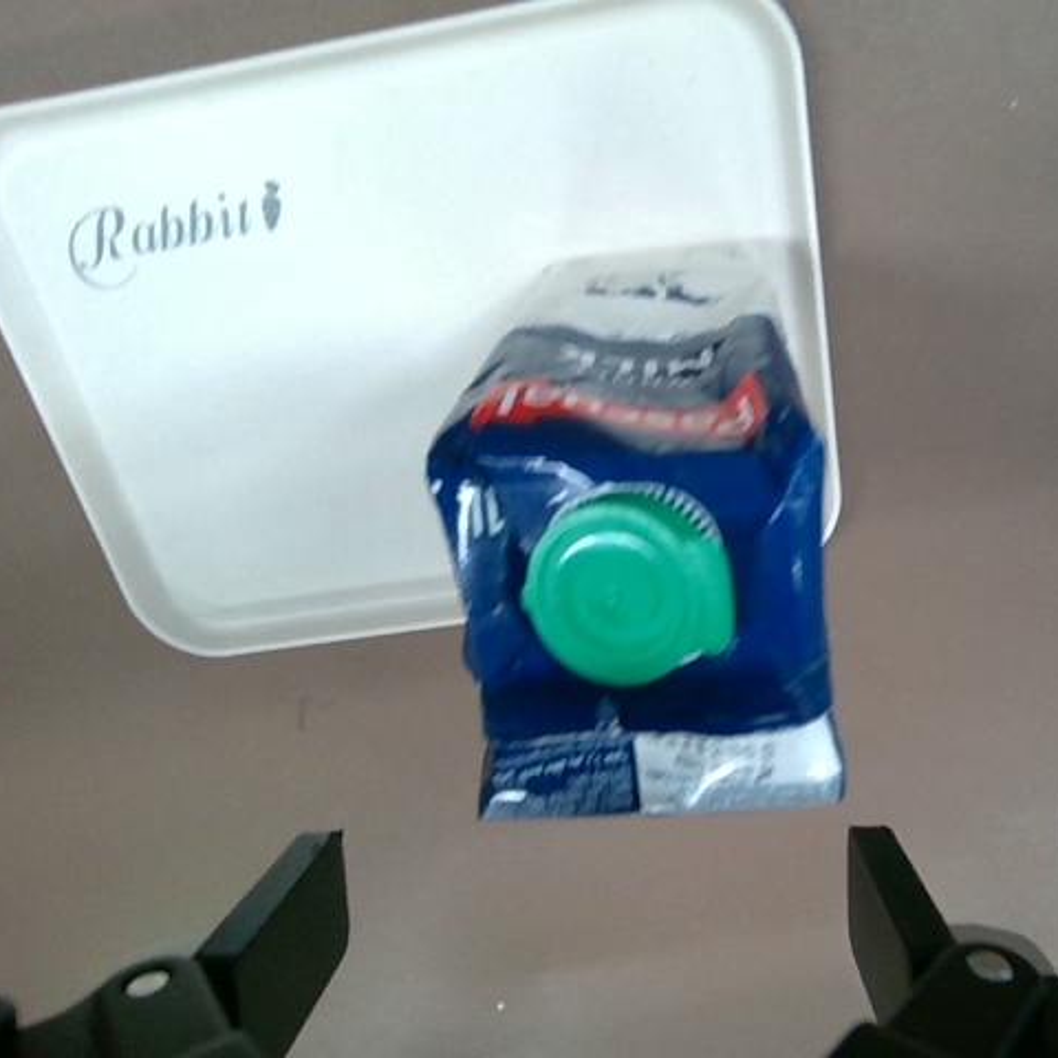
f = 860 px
The green cap seen at 629,585 needs to end up where the milk seen at 649,660 is; how far left/right, up/down and forward/back should it go by the camera's axes?
right by 3 mm, down by 13 mm and forward by 3 mm
In this gripper camera view, is the green cap seen at 629,585 too wide to fit between fingers that open to 20 mm? (yes/no)
yes
